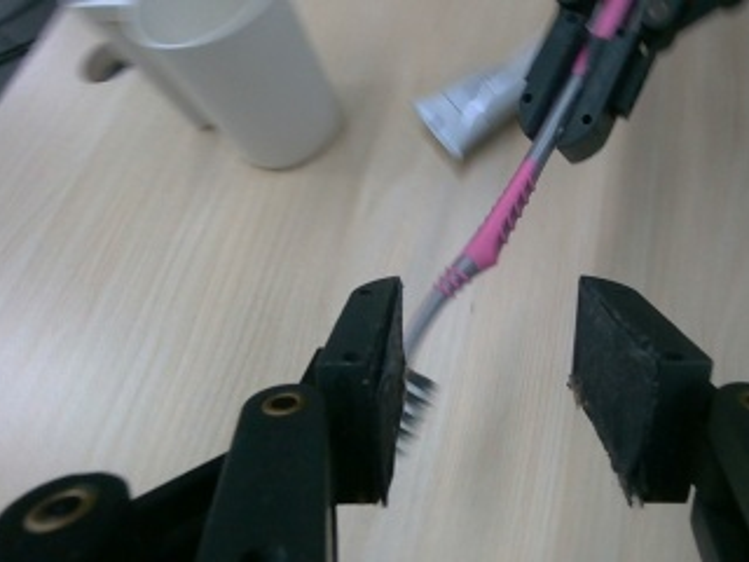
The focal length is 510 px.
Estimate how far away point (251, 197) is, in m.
0.307
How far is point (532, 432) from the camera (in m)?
0.224
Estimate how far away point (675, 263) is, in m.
0.241
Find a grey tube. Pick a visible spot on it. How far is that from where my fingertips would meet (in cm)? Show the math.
Where the fingertips would meet: pixel (492, 314), depth: about 11.4 cm
Grey tube: pixel (469, 111), depth: about 27.5 cm
Ahead = object depth - fingertip depth = 27.5 - 11.4 = 16.1 cm
Right of the fingertips: about 0.1 cm
Down from the fingertips: about -9.9 cm
Total distance = sqrt(ahead^2 + right^2 + down^2) = sqrt(16.1^2 + 0.1^2 + (-9.9)^2) = 18.9 cm
